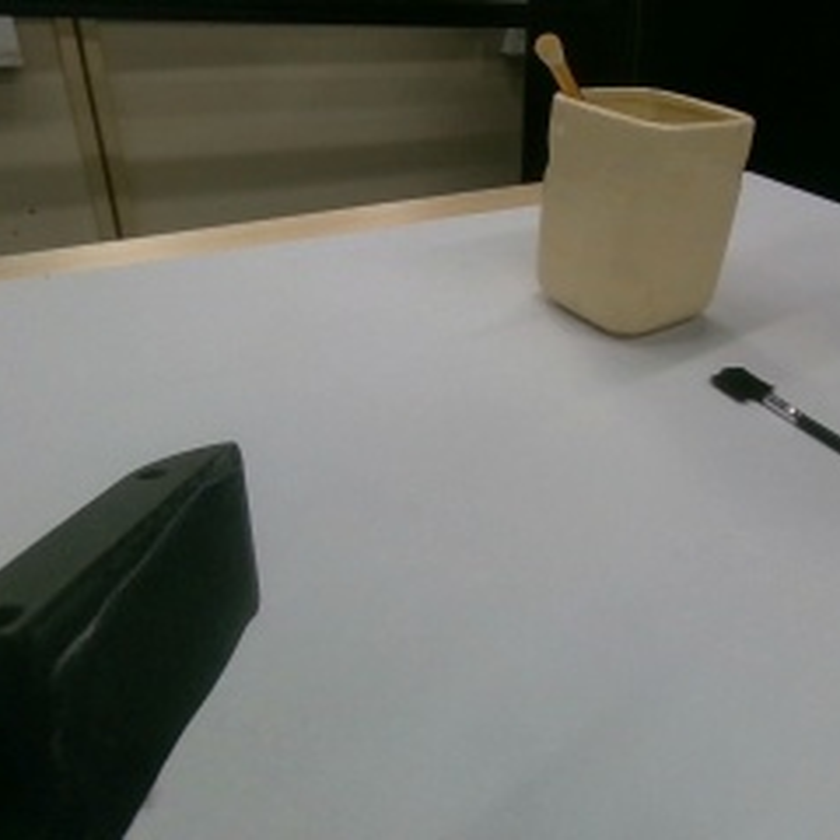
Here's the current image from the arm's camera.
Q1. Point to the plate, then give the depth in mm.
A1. This image doesn't seem to have a plate in it.

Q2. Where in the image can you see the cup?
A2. (642, 211)

